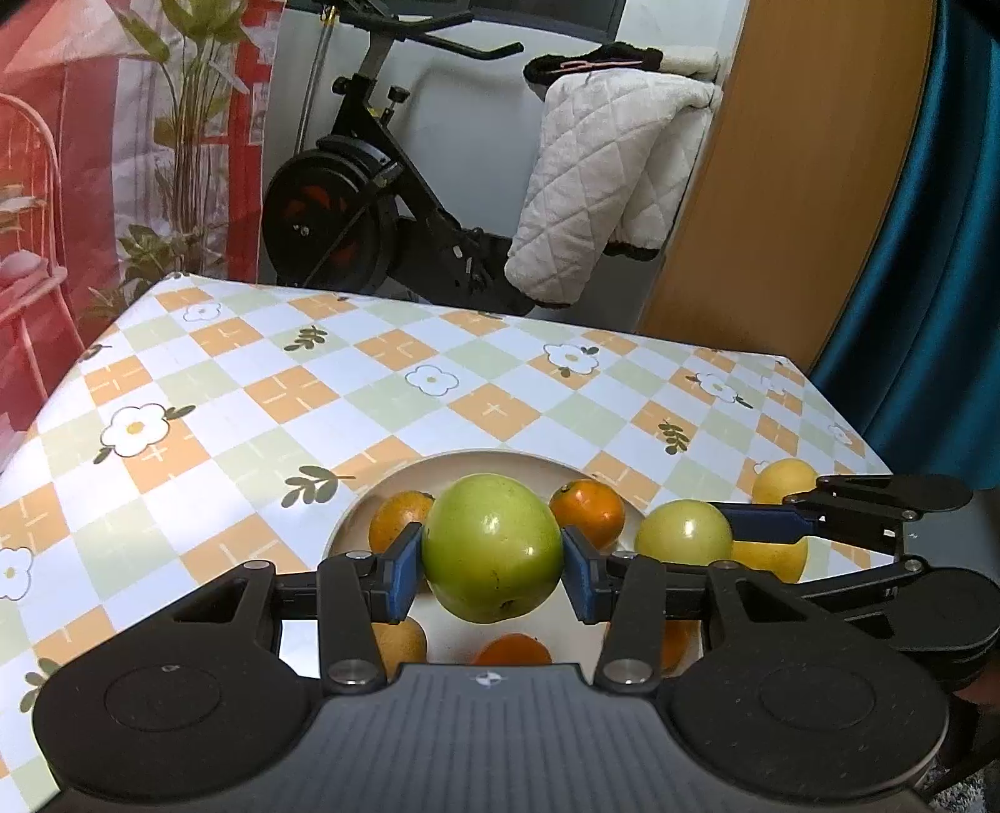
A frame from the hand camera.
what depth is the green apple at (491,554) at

0.128 m

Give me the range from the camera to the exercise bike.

1.128 m

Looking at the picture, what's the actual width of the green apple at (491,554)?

0.042 m

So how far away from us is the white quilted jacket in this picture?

0.673 m

